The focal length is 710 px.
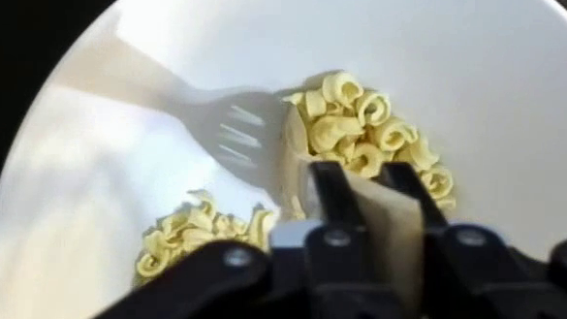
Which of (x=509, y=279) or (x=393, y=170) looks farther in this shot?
(x=393, y=170)

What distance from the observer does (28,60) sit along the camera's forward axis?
41.1 centimetres

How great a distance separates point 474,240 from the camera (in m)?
0.130

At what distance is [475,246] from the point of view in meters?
0.128

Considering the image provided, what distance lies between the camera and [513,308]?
102 mm

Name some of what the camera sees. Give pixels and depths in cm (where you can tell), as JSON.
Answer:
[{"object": "wooden spoon", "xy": [396, 234], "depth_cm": 14.3}, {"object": "bowl", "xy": [546, 118]}]

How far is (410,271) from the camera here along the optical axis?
0.141m

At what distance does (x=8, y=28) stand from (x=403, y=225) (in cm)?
33.8

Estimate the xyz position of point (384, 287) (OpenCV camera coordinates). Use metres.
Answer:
(0.015, 0.019, 0.108)

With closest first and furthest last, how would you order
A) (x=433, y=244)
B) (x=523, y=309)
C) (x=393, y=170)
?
1. (x=523, y=309)
2. (x=433, y=244)
3. (x=393, y=170)

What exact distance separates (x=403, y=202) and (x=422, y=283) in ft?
0.055

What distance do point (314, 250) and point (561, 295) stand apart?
4.0cm

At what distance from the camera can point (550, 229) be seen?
11.25 inches

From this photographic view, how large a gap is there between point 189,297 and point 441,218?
0.057 metres

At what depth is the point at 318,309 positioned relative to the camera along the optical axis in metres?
0.102

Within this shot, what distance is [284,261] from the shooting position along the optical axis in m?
0.129

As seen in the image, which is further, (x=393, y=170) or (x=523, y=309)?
(x=393, y=170)

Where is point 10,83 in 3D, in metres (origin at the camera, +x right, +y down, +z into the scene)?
(-0.161, -0.045, 0.409)
